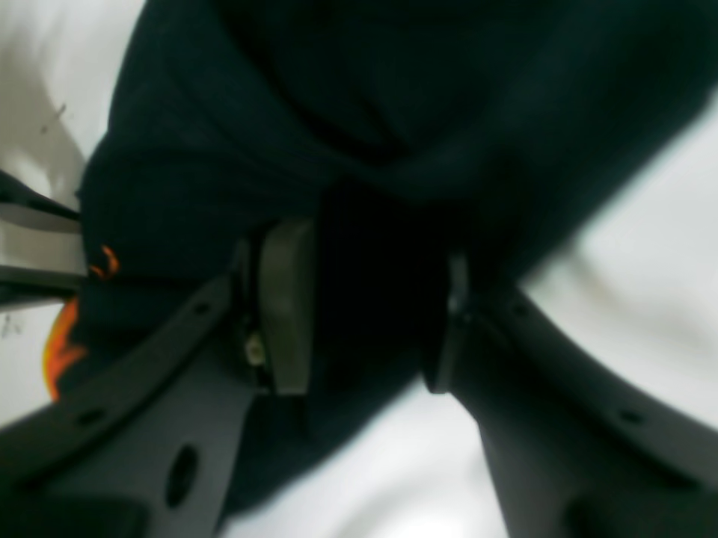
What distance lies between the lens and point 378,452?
0.487 feet

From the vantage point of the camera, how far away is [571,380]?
6.1 centimetres

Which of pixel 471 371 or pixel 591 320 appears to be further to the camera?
pixel 591 320

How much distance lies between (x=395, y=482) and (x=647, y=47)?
0.160m

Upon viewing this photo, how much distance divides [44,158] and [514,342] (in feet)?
0.928

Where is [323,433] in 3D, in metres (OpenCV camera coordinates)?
(-0.013, 0.060, 0.149)

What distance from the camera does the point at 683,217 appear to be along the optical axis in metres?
0.116

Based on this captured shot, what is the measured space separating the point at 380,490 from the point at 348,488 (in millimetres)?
13

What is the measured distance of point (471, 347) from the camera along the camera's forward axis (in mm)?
87

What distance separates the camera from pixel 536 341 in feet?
0.232

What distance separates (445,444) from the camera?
0.140 metres

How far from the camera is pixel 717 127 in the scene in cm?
11.4

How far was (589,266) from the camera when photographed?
12.3 centimetres

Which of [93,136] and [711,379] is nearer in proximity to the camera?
[711,379]

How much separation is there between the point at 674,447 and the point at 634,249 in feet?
0.292

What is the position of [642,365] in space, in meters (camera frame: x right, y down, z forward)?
(0.082, 0.028, 0.117)

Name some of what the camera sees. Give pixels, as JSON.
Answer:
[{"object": "T-shirt", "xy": [406, 98]}]

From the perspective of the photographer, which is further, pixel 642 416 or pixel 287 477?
pixel 287 477
